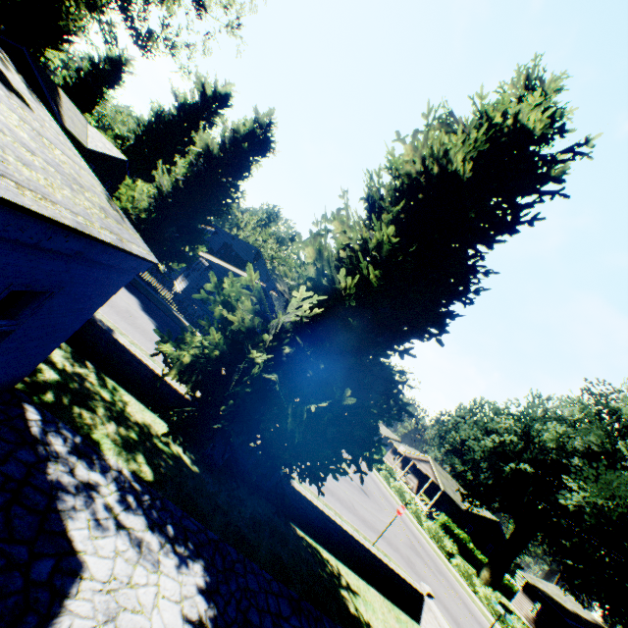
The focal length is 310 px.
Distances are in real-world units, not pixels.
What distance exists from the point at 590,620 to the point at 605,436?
23909 mm

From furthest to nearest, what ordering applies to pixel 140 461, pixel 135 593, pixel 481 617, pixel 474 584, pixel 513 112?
pixel 474 584
pixel 481 617
pixel 513 112
pixel 140 461
pixel 135 593

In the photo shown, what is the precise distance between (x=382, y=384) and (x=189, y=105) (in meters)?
49.3

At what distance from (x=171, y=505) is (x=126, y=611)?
236cm

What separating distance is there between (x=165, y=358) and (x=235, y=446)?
3584mm

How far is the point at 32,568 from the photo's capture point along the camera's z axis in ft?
12.5

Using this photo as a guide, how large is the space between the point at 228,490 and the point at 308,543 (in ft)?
11.4

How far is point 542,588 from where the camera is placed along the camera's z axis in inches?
1457

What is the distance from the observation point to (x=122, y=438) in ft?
23.3

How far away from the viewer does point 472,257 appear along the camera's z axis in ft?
27.3

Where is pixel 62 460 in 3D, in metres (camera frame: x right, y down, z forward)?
(-4.31, 2.51, 5.38)

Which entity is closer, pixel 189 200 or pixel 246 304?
pixel 246 304

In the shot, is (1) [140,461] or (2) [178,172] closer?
(1) [140,461]

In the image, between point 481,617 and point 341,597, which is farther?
point 481,617

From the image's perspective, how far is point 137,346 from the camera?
11969 millimetres

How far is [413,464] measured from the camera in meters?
56.0

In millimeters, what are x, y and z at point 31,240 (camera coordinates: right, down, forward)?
(-2583, -669, 2875)

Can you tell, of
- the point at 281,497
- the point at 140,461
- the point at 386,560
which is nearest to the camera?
the point at 140,461

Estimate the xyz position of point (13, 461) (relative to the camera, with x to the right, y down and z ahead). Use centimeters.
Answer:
(-450, 221, 470)

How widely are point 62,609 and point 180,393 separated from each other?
618 centimetres

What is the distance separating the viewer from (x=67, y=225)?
2941 millimetres

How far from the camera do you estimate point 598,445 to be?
27.3 meters

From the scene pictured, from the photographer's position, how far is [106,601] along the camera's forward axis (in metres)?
4.15
